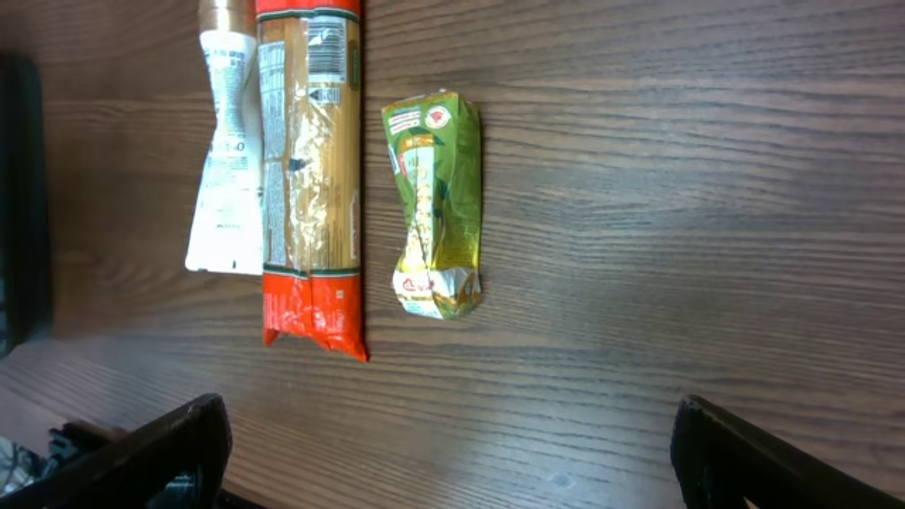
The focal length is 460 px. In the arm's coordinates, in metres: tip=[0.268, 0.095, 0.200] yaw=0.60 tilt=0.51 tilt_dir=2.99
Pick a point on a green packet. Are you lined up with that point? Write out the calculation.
Green packet: pixel (431, 122)
Going straight down, the gripper lands at: (576, 282)
Error right in the picture ≈ -0.081 m
Error up in the picture ≈ 0.097 m
Picture right, in the arm's axes = (cos(yaw), sin(yaw)) = (cos(0.60), sin(0.60)) = (0.825, 0.565)
Picture up, in the arm's axes = (-sin(yaw), cos(yaw)) = (-0.565, 0.825)
Move = error right * picture right + error up * picture up = -0.081 * (0.825, 0.565) + 0.097 * (-0.565, 0.825) = (-0.122, 0.034) m
New position = tip + move = (0.268, 0.095) + (-0.122, 0.034) = (0.146, 0.129) m
Distance to move = sqrt((-0.122)^2 + 0.034^2) = 0.127 m
Lined up (within 0.02 m)? 0.127 >= 0.02, so no
